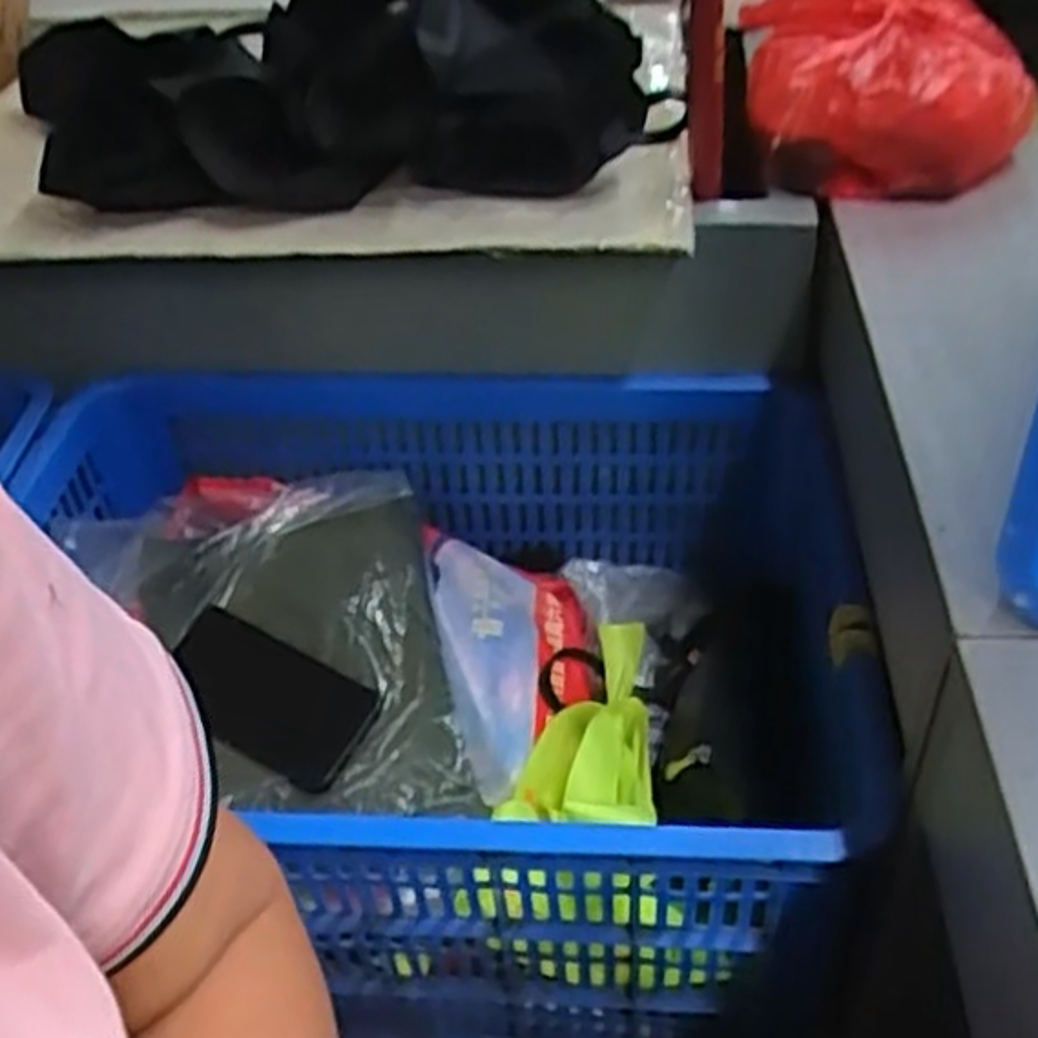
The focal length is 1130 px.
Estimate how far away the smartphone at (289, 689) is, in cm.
81.6
